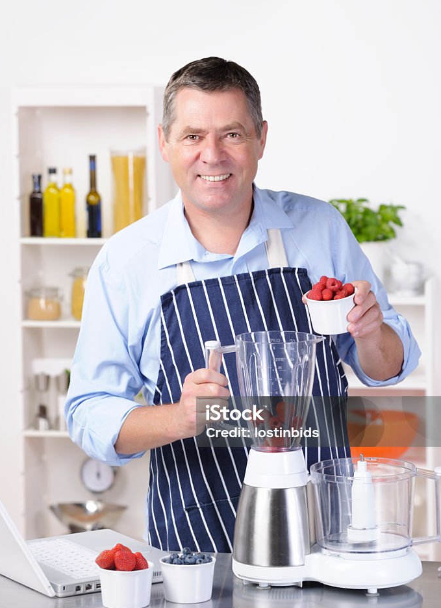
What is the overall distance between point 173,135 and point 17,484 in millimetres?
2400

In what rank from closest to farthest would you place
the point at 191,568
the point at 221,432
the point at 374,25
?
the point at 191,568, the point at 221,432, the point at 374,25

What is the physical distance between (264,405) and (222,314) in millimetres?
338

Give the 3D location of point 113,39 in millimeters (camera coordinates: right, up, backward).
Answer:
(-451, 1112, -3578)

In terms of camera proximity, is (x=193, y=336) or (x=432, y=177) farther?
(x=432, y=177)

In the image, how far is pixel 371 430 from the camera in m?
3.17

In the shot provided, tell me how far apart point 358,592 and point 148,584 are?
32cm

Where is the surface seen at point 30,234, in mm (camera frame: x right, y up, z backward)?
(-783, 287, -3488)

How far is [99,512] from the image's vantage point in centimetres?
357

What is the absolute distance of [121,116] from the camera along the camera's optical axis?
11.7 ft

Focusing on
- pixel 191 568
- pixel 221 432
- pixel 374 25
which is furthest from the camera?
pixel 374 25

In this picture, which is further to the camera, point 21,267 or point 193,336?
point 21,267

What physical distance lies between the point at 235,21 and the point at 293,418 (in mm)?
2505

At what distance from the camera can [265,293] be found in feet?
5.72

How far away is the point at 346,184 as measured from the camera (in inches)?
137

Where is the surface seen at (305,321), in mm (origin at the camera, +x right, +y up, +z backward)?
(178, -37, -1769)

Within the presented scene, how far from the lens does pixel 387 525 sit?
1340 millimetres

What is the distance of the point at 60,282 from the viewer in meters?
3.68

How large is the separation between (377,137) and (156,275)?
195 centimetres

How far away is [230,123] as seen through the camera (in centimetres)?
166

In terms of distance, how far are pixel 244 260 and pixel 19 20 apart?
2.30 m

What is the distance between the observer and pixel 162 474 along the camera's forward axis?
5.72 feet
